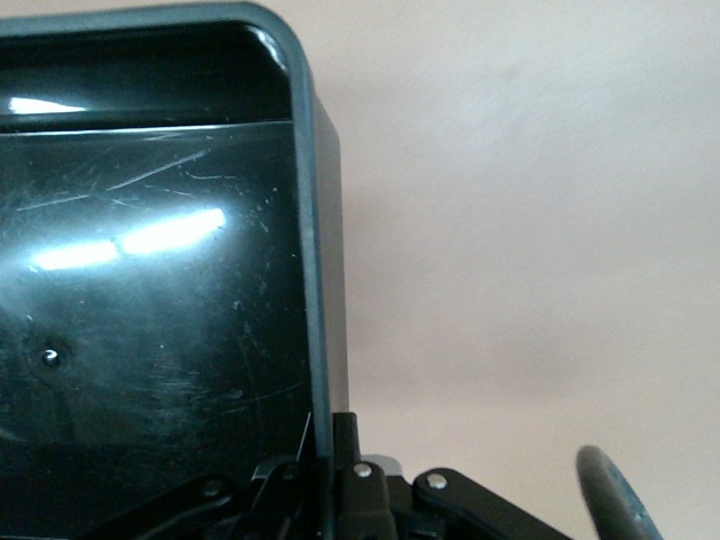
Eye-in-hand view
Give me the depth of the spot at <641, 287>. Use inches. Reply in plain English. In this image, the depth of the spot at <641, 287> is roughly 14.5 in.
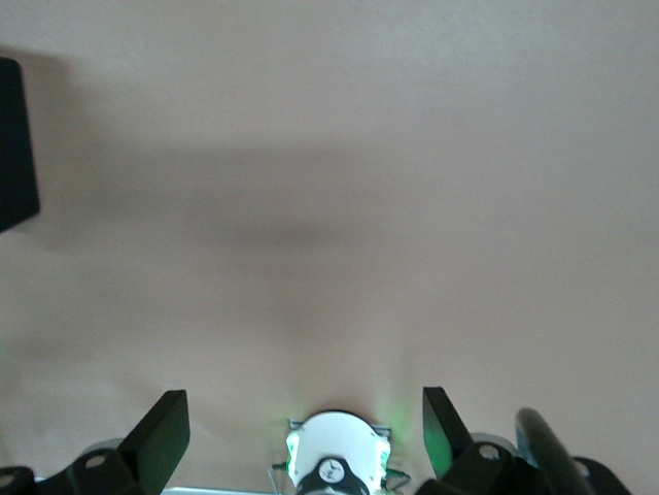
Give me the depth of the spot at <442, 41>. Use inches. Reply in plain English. In this image, the depth of the spot at <442, 41> is roughly 19.0 in.
